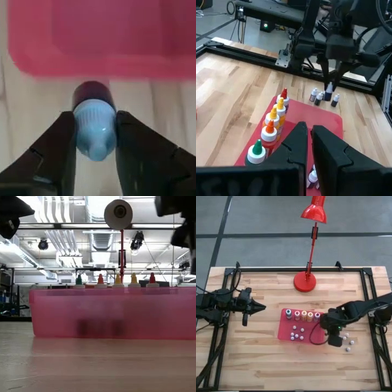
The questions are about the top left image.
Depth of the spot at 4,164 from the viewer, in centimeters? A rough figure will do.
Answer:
about 25 cm
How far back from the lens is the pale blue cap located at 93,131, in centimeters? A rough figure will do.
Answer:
about 10 cm
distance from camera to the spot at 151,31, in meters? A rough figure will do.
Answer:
about 0.22 m
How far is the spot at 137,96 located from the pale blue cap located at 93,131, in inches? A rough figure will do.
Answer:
about 5 in
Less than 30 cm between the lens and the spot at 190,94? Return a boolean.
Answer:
true
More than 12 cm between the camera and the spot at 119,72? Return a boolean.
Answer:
true
